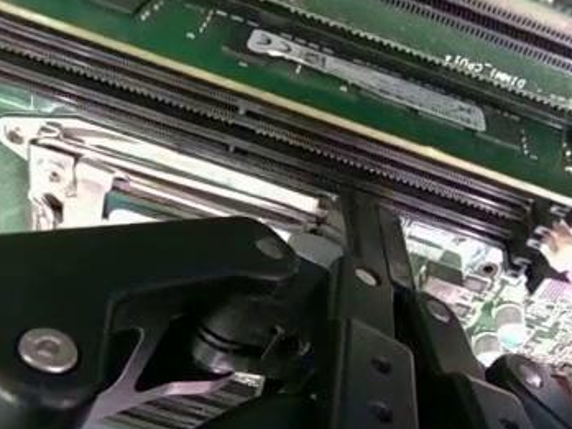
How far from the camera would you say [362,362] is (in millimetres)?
89

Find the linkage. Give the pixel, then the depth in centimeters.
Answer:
(364, 426), 7.6 centimeters

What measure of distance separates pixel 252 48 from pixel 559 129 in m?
0.07

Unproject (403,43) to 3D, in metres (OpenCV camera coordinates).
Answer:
(0.025, -0.036, 0.139)

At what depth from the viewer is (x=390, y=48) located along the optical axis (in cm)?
14.0

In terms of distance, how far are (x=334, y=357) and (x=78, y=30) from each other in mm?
69

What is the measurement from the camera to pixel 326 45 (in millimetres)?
132

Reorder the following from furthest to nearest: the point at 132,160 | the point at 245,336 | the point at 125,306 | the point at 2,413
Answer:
the point at 132,160
the point at 245,336
the point at 125,306
the point at 2,413

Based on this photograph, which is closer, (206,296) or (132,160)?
(206,296)

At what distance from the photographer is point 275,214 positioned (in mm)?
168

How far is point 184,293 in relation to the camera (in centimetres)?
9.7

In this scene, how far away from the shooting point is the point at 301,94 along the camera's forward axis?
117mm

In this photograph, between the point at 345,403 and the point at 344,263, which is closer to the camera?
the point at 345,403

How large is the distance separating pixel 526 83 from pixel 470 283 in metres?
0.06

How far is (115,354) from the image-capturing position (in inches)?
3.73

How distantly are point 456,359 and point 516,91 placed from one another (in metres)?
0.06

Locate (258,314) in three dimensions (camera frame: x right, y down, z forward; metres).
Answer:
(-0.004, 0.017, 0.108)

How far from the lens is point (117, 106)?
0.15 metres
